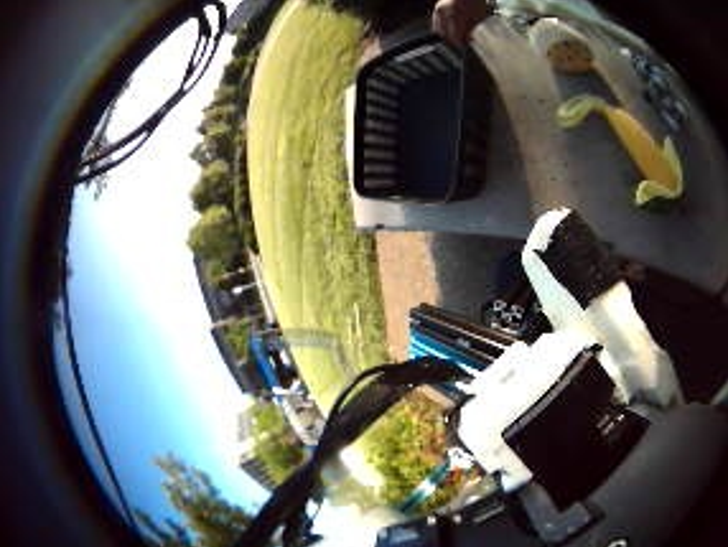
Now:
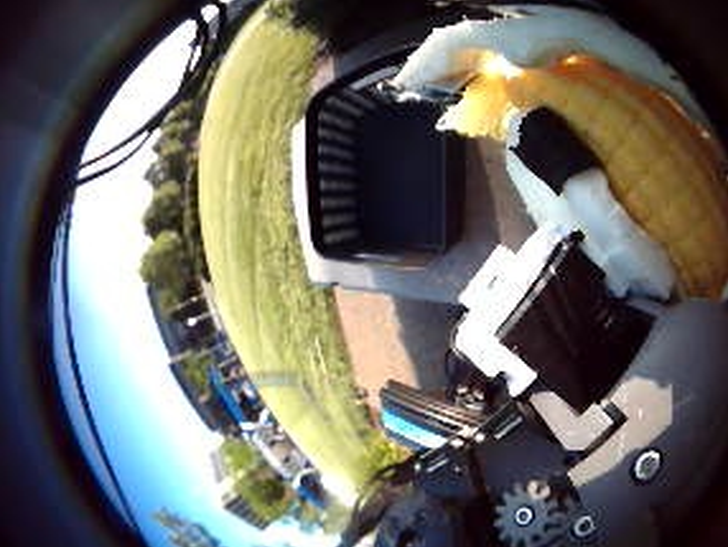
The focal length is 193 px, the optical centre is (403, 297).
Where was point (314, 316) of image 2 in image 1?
[356, 282]
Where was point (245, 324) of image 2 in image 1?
[289, 293]
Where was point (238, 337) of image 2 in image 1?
[280, 306]
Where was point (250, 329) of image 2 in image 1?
[294, 298]
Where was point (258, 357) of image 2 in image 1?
[298, 324]
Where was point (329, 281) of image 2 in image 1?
[373, 225]
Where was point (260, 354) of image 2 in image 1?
[301, 321]
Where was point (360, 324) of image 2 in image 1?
[399, 290]
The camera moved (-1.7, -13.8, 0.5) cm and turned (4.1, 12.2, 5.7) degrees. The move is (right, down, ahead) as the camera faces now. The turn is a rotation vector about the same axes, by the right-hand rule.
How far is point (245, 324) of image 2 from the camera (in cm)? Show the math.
Same point in image 1: (289, 293)
Lens distortion: too large to triangulate
Depth ≈ 351.2 cm
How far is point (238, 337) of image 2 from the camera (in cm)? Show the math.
Same point in image 1: (280, 306)
Lens distortion: too large to triangulate
Depth ≈ 364.3 cm
